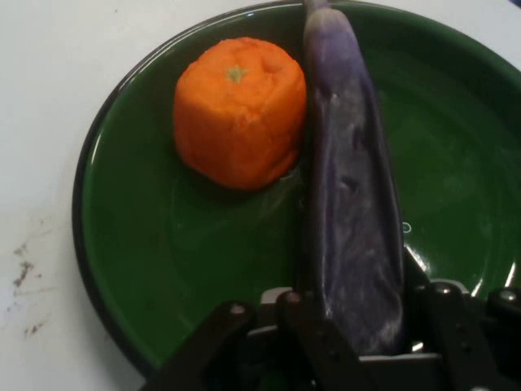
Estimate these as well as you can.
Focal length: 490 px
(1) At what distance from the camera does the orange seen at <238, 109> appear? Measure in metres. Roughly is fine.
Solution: about 0.21 metres
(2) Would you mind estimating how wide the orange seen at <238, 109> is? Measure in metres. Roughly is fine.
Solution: about 0.06 metres
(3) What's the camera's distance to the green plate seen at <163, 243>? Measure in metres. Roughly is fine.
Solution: about 0.23 metres
